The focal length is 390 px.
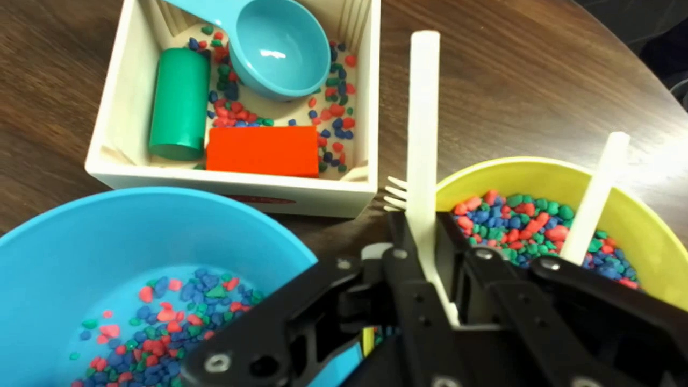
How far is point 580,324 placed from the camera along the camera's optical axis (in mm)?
111

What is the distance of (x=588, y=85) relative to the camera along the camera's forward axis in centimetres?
29.9

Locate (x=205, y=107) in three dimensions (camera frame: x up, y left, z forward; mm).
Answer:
(52, 83, 232)

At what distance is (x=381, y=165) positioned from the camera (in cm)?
25.9

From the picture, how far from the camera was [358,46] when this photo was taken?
259 millimetres

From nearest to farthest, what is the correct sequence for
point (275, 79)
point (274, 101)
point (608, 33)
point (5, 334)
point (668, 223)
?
1. point (5, 334)
2. point (275, 79)
3. point (274, 101)
4. point (668, 223)
5. point (608, 33)

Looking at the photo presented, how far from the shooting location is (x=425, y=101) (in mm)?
152

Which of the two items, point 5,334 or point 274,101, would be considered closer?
point 5,334

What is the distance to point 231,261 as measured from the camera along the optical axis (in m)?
0.215

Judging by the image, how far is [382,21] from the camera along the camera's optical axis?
0.288 meters

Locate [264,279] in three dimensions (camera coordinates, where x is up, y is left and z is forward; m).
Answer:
(-0.047, 0.045, 0.217)

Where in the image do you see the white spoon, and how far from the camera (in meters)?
[424,117], 0.153 meters

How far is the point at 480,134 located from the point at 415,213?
14.4cm

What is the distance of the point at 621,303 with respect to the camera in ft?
0.335

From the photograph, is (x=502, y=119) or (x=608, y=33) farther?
(x=608, y=33)

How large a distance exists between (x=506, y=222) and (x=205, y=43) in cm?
21.7

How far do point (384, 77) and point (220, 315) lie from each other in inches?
7.34

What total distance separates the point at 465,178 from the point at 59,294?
203 mm
